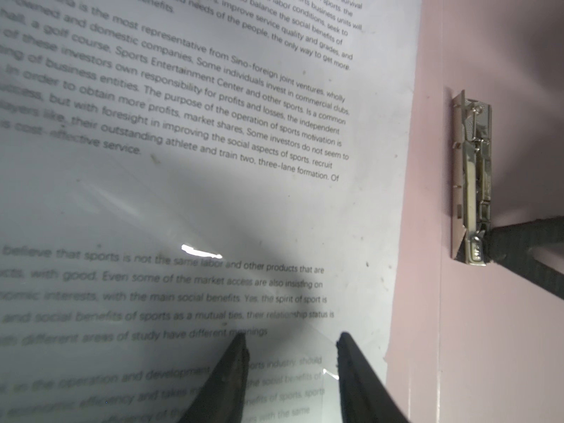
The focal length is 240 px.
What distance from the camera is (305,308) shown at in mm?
108

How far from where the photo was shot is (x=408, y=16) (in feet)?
0.456

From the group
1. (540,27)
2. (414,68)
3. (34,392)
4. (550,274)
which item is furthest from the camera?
(540,27)

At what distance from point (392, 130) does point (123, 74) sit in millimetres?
127

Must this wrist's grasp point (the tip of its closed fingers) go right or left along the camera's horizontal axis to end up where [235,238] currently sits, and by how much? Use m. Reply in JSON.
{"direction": "left", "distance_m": 0.022}

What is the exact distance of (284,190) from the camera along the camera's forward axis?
10.8 cm

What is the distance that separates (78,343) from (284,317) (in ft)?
0.239

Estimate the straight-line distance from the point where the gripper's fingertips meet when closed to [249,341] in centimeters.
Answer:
1.7

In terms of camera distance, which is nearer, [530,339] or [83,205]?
[83,205]

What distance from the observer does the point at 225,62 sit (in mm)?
104

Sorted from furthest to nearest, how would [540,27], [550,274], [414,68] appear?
[540,27], [414,68], [550,274]

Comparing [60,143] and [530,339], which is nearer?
[60,143]

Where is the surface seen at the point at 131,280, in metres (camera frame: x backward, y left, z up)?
(-0.088, 0.054, -0.023)

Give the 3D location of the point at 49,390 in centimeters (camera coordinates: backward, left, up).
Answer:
(-7.9, 7.4, -5.4)

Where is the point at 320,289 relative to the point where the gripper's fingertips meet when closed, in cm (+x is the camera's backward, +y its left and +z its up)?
(-1.7, -1.5, 1.6)

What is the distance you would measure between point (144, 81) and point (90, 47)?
0.019m

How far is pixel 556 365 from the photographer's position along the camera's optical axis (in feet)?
0.536

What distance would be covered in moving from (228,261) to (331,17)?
0.410ft

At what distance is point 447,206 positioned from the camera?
140 millimetres

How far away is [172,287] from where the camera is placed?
9.2cm

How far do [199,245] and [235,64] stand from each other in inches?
2.93

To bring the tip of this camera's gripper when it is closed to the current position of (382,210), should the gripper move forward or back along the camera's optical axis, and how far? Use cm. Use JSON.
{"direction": "forward", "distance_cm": 3.0}

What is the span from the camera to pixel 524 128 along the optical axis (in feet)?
0.549

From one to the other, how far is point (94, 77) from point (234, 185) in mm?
61

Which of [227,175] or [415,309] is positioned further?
[415,309]

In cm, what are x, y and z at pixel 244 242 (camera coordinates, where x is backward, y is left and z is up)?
(-10.1, 1.6, -1.2)

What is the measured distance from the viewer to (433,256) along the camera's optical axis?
134 mm
